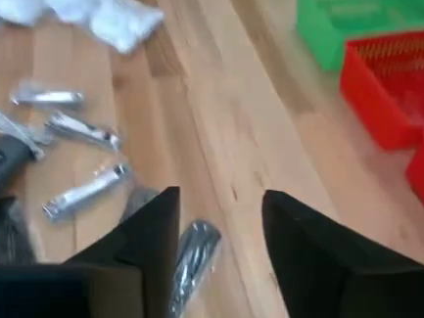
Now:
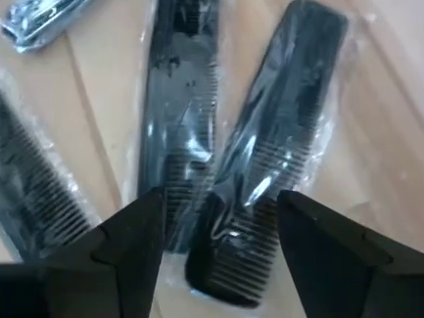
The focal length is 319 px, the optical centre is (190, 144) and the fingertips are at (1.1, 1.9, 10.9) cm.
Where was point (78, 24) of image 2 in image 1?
[83, 212]
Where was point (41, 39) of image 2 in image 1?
[62, 217]
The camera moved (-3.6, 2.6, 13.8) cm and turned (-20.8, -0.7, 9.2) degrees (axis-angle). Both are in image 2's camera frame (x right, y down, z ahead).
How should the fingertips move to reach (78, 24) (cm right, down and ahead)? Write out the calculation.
Match in image 1: (83, 212)
Lens distortion: small
Corrected for the turn = (83, 212) rotated by (20.8, 0.7, -9.2) degrees = (92, 111)
Parallax in y = 111 - 24 = 87 px
Pixels from centre = 111 - 144 = -33 px
Depth = (focal length * move down - pixels from centre * move ahead) / parallax = (319 * 2.6 - (-33) * 13.8) / 87 = (829.4 - (-455.4)) / 87 = 1284.8 / 87 = 14.8 cm
Right of the camera = (x - centre x) * depth / focal length = (78 - 190) * 14.8 / 319 = -5.2 cm
Down from the camera = (y - centre y) * depth / focal length = (24 - 144) * 14.8 / 319 = -5.6 cm
From the fingertips = (right, down, depth) - fingertips = (-5.2, -5.6, 14.8) - (1.1, 1.9, 10.9) = (-6.3, -7.5, 3.9) cm
Would closing now pinch that exact spot? no
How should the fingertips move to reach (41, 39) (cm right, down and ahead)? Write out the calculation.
Match in image 1: (62, 217)
Lens distortion: small
Corrected for the turn = (62, 217) rotated by (20.8, 0.7, -9.2) degrees = (74, 119)
Parallax in y = 119 - 39 = 80 px
Pixels from centre = 119 - 144 = -25 px
Depth = (focal length * move down - pixels from centre * move ahead) / parallax = (319 * 2.6 - (-25) * 13.8) / 80 = (829.4 - (-345)) / 80 = 1174.4 / 80 = 14.7 cm
Right of the camera = (x - centre x) * depth / focal length = (41 - 190) * 14.7 / 319 = -6.9 cm
Down from the camera = (y - centre y) * depth / focal length = (39 - 144) * 14.7 / 319 = -4.8 cm
From the fingertips = (right, down, depth) - fingertips = (-6.9, -4.8, 14.7) - (1.1, 1.9, 10.9) = (-8.0, -6.7, 3.8) cm
Would closing now pinch that exact spot? no
